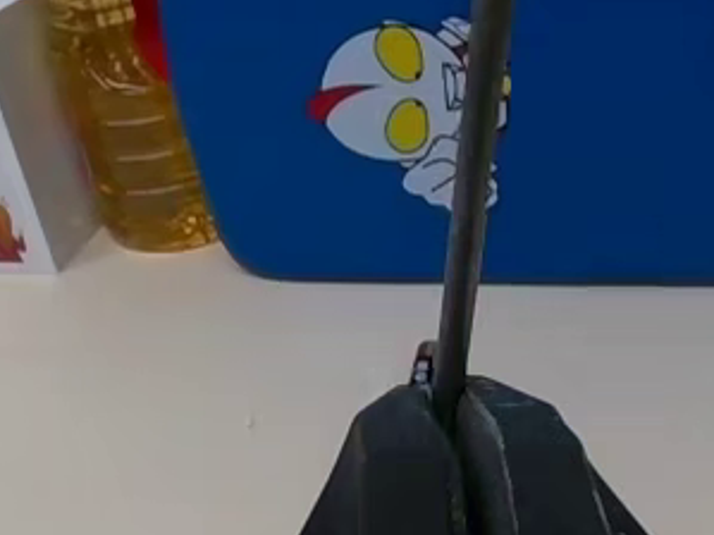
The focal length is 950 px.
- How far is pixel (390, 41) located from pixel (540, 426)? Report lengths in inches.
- About 14.9 in.
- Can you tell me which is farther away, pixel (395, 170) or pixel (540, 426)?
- Pixel (395, 170).
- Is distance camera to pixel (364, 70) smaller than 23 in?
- Yep.
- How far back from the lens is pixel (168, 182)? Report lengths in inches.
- About 21.7 in.
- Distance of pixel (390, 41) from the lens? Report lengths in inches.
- About 17.3 in.
